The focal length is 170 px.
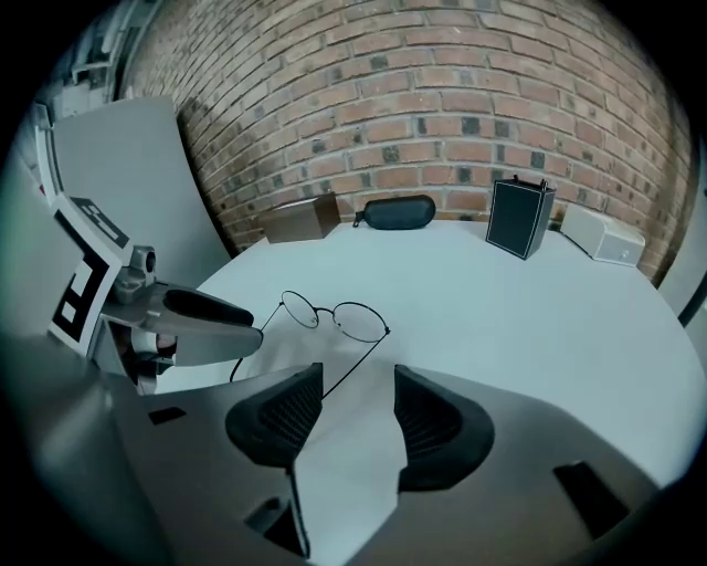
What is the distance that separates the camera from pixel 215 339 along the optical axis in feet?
0.328

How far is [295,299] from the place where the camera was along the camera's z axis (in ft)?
0.815

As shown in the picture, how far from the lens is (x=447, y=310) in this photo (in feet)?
0.594

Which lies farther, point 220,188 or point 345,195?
point 220,188

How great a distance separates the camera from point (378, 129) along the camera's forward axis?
312 mm

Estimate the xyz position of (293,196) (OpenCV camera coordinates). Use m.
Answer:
(-0.204, -0.282, 0.487)

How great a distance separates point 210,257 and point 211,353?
72.9 centimetres

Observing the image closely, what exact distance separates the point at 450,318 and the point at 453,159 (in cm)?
37.7

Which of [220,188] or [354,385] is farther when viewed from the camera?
[220,188]

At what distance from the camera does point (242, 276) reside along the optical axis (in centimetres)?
34.6

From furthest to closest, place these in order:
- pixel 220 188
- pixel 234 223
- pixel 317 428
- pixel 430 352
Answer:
pixel 234 223 → pixel 220 188 → pixel 430 352 → pixel 317 428

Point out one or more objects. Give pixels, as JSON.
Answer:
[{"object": "glasses", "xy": [331, 318]}]

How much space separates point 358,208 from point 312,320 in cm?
36.8

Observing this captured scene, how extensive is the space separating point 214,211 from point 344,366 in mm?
915

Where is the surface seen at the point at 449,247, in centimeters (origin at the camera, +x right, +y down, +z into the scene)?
(17.1, -6.7, 28.3)

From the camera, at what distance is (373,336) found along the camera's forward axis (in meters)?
0.176

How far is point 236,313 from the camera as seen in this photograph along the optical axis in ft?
0.517

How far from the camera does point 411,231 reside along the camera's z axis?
358mm
